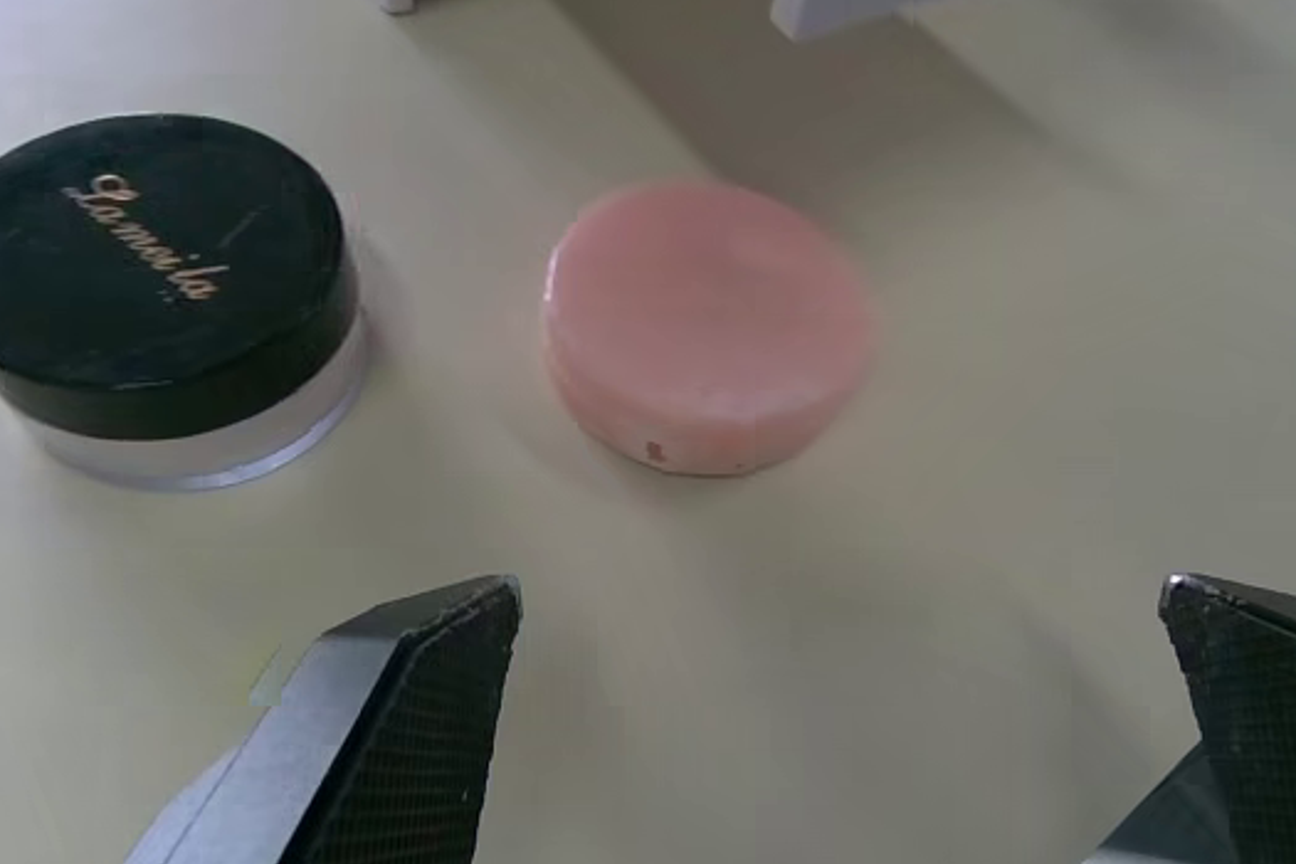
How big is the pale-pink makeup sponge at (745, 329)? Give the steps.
Real span ≈ 5.5 cm
Edges: (544, 329), (872, 329)
Apparent span = 872 − 544 = 328 px
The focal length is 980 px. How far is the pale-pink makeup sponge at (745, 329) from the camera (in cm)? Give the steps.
Distance = focal length × real span / apparent span = 980 × 5.5 / 328 = 16.4 cm
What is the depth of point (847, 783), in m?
0.138
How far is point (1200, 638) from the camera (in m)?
0.096
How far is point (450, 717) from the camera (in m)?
0.081
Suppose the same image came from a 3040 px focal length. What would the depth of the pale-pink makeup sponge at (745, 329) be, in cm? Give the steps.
Distance = focal length × real span / apparent span = 3040 × 5.5 / 328 = 51.0 cm
